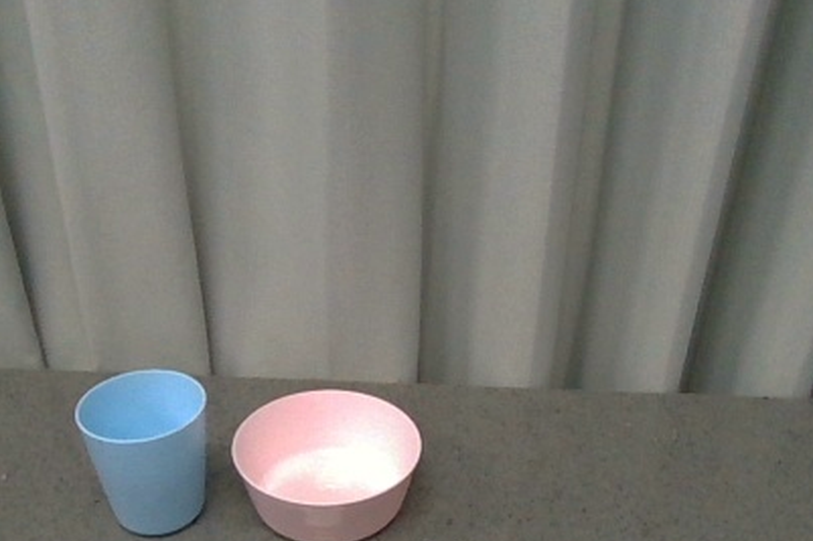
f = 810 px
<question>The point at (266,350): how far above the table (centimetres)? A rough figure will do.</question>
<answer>approximately 2 cm</answer>
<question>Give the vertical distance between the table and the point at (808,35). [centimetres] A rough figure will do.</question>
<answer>approximately 26 cm</answer>
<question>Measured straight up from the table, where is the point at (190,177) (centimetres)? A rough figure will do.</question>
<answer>approximately 16 cm</answer>
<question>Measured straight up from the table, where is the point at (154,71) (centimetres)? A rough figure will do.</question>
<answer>approximately 24 cm</answer>
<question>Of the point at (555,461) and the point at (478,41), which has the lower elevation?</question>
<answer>the point at (555,461)</answer>
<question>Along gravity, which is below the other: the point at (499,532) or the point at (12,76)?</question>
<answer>the point at (499,532)</answer>
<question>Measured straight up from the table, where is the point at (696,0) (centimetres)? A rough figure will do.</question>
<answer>approximately 28 cm</answer>
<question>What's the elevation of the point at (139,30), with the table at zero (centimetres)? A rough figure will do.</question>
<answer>approximately 27 cm</answer>
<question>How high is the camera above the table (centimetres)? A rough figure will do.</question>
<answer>approximately 35 cm</answer>
